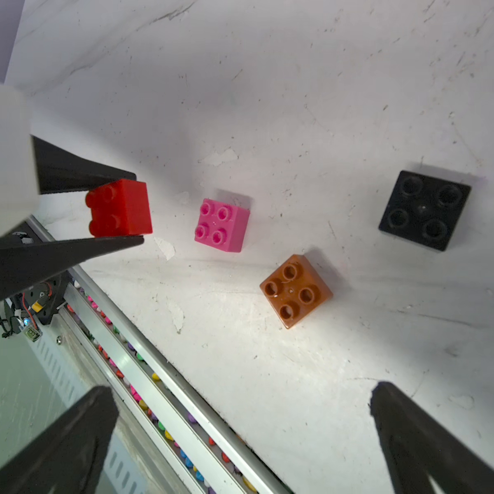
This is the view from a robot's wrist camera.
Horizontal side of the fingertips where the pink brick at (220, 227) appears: left
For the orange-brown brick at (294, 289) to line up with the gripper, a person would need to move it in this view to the left.
